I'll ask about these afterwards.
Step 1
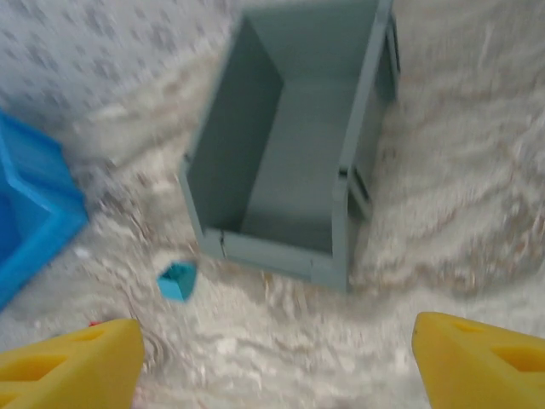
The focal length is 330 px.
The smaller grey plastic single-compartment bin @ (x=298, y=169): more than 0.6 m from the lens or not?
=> Nope.
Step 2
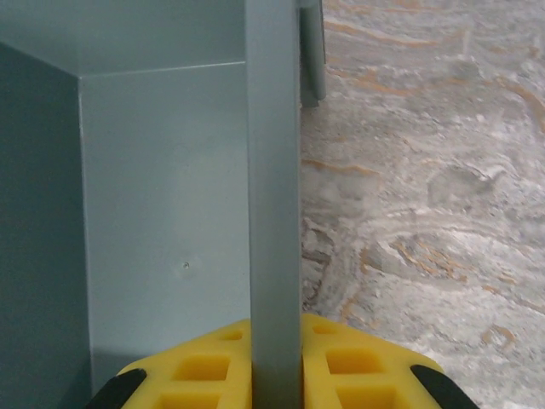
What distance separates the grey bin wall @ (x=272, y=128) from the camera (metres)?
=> ~0.065 m.
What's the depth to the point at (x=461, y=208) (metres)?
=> ~0.166 m.
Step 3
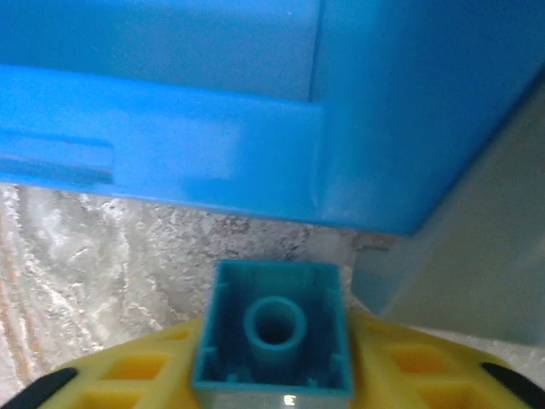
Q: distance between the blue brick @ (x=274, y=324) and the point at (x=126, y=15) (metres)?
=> ~0.100 m.
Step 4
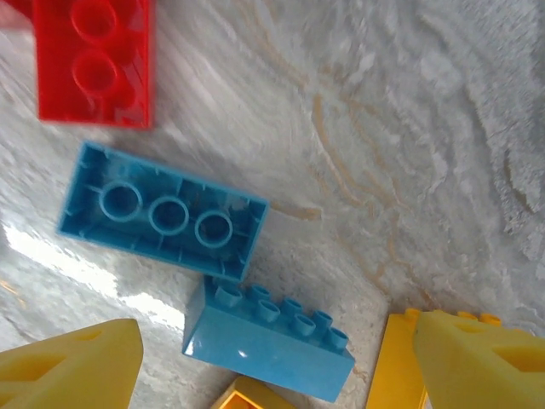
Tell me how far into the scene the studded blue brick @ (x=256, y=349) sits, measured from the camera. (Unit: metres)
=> ~0.118 m.
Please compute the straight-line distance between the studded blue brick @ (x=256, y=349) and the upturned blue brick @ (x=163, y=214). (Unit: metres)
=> ~0.058 m.
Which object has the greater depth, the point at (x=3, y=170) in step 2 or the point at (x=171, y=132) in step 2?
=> The point at (x=171, y=132) in step 2.
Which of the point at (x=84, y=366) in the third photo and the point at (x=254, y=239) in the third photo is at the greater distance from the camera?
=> The point at (x=254, y=239) in the third photo.
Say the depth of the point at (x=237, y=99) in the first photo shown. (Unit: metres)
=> ~0.337 m.
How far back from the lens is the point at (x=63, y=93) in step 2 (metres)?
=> ~0.183 m.
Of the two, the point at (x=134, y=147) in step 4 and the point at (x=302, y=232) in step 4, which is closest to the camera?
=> The point at (x=134, y=147) in step 4.
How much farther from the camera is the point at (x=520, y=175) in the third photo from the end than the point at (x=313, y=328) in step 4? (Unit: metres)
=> 0.035 m.
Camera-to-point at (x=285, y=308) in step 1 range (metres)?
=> ~0.333 m.
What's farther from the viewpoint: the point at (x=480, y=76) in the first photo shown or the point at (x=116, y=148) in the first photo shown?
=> The point at (x=116, y=148) in the first photo shown.
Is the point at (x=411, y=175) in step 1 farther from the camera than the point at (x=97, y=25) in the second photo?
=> Yep.
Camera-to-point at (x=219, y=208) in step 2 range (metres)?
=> ~0.187 m.
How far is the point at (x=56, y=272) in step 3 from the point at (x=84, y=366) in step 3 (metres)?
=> ~0.044 m.
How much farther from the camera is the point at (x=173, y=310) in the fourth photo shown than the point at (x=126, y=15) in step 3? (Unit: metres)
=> 0.040 m.
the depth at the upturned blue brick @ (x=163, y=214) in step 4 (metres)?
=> ~0.116 m.
